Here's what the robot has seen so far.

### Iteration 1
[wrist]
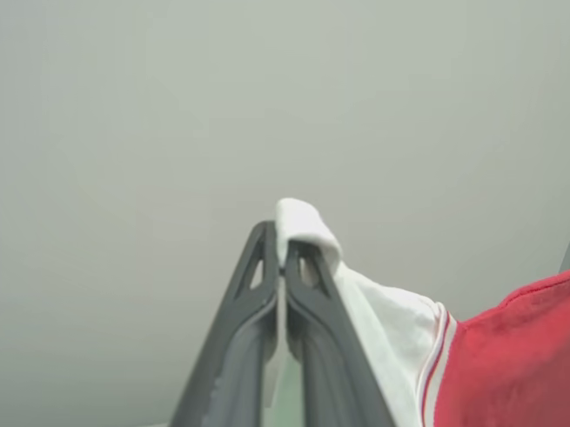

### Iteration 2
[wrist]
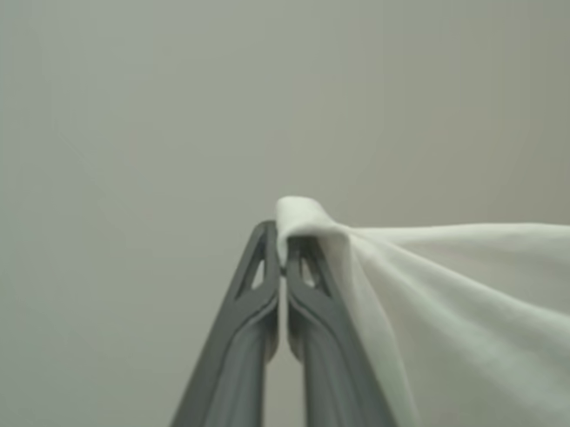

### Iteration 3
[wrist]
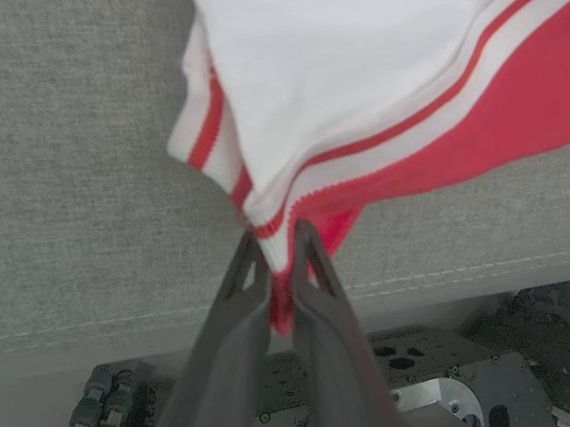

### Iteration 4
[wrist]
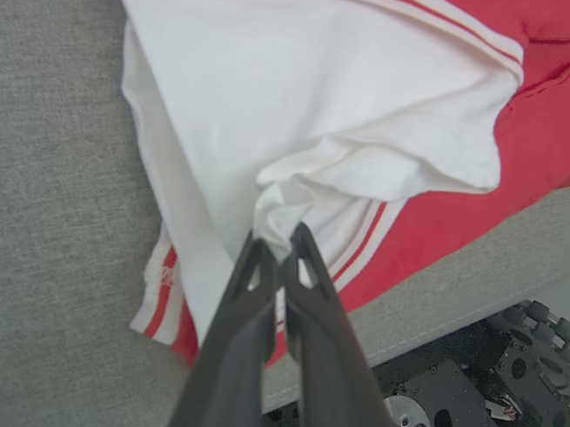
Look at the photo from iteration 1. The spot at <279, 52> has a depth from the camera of 58.3 centimeters.
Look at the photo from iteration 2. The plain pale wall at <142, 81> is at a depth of 32.4 centimeters.
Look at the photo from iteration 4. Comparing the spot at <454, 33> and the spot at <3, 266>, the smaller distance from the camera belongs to the spot at <3, 266>.
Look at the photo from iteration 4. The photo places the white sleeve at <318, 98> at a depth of 14.0 centimeters.
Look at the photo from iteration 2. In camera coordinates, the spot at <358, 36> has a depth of 34.2 centimeters.
